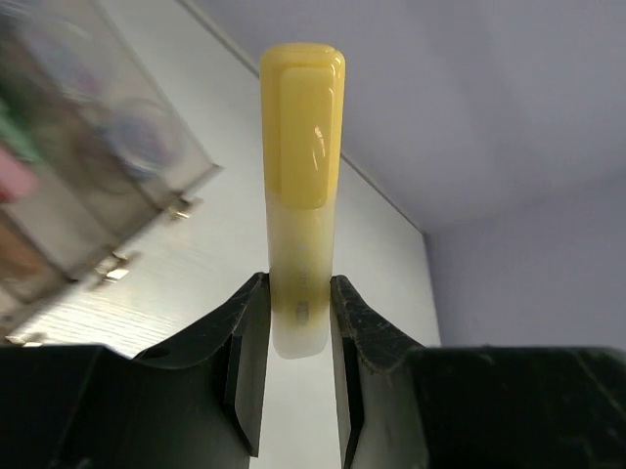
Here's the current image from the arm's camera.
The length of the rounded cap is about 4.7 cm.
To fit around the rounded cap, the fingers should spread 2.2 cm.
From the viewpoint of this photo, the rounded cap is 11.8 cm away.
